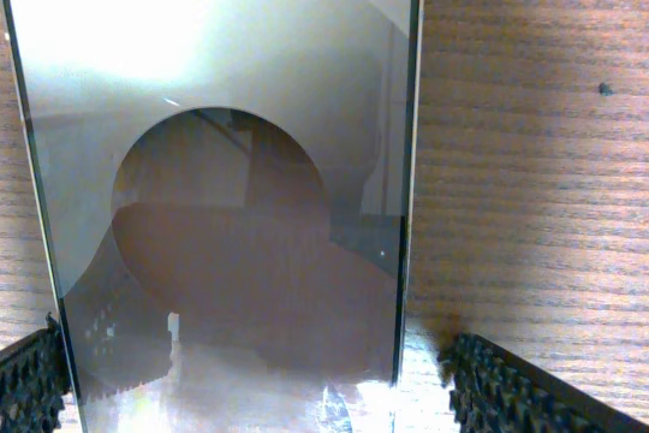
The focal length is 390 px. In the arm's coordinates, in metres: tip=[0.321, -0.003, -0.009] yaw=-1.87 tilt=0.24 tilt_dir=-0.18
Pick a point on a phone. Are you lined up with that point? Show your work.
Phone: at (220, 110)
Spot straight below the gripper: (265, 355)
Gap right in the picture: about -0.009 m
Gap up in the picture: about 0.057 m
Picture right, in the arm's axes = (cos(yaw), sin(yaw)) = (cos(-1.87), sin(-1.87)) = (-0.295, -0.956)
Picture up, in the arm's axes = (-sin(yaw), cos(yaw)) = (0.956, -0.295)
Move = gap right * picture right + gap up * picture up = -0.009 * (-0.295, -0.956) + 0.057 * (0.956, -0.295) = (0.057, -0.008) m
New position = tip + move = (0.321, -0.003) + (0.057, -0.008) = (0.378, -0.011) m
Distance to move = sqrt(0.057^2 + (-0.008)^2) = 0.058 m
Lined up (within 0.02 m)? 0.058 >= 0.02, so no
